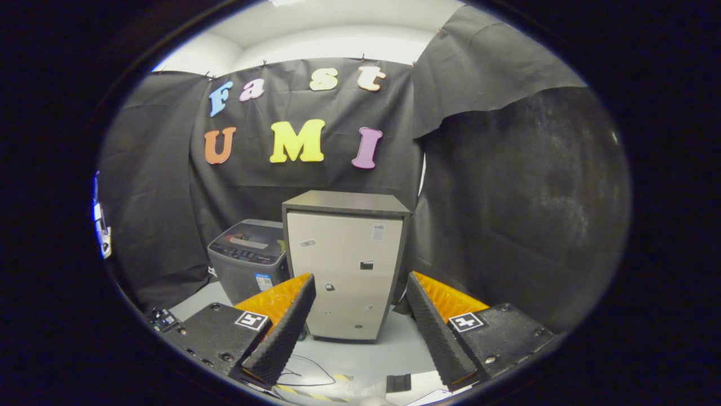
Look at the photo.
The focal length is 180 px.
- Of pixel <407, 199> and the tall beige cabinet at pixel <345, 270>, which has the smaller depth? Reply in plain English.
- It looks like the tall beige cabinet at pixel <345, 270> is nearer.
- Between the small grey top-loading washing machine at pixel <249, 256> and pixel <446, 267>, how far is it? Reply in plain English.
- Approximately 35.5 inches.
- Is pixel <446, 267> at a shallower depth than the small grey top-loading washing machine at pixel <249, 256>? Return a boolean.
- false
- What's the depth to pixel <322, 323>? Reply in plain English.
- Around 25.7 inches.
